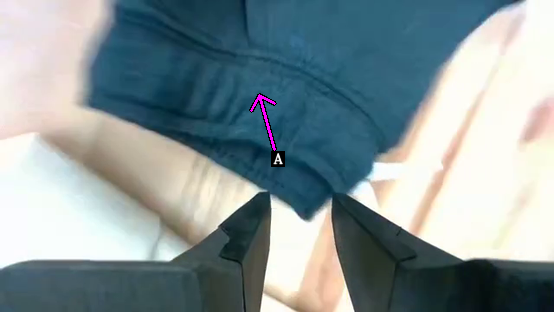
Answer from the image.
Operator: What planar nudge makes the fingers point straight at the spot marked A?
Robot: 21 millimeters to the left, 36 millimeters up
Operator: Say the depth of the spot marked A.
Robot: Roughly 150 millimeters
